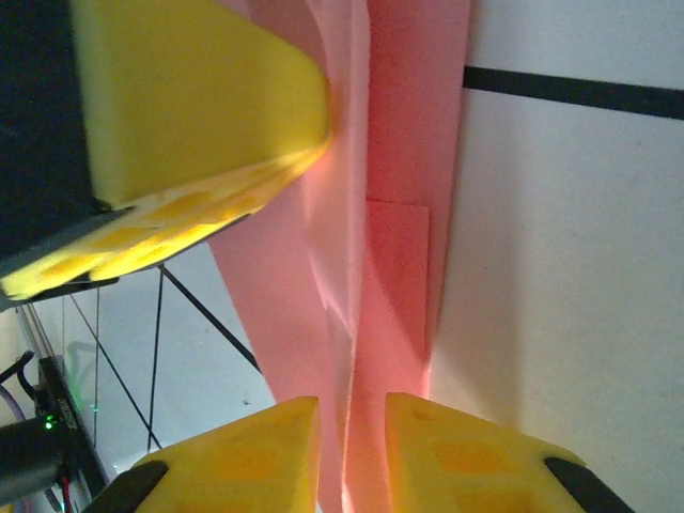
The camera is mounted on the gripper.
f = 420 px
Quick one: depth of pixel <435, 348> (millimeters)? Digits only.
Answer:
95
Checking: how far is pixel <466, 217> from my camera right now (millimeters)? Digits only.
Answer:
86
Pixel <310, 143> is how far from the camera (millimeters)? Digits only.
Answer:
72
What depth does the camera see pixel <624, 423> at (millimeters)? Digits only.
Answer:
69
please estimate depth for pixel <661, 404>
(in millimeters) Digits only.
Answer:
65
